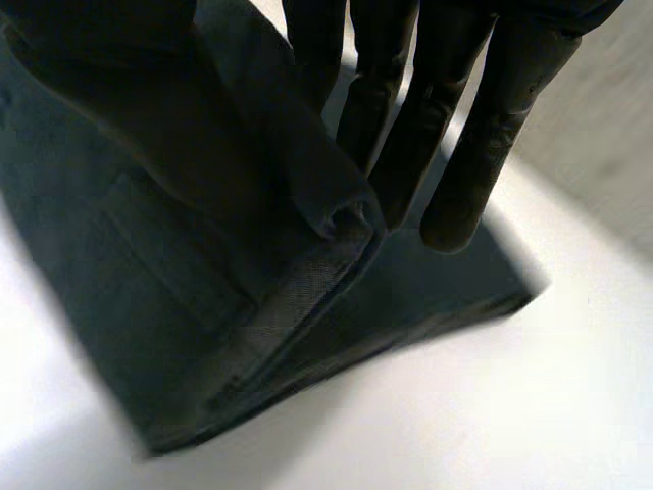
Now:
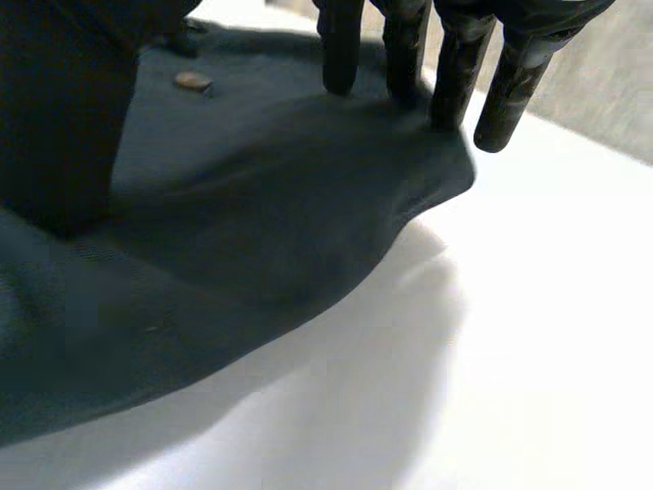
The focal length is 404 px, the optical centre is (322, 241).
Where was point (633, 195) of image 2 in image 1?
[528, 217]
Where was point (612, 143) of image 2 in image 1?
[536, 170]
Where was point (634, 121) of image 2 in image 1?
[555, 156]
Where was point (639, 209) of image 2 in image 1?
[527, 229]
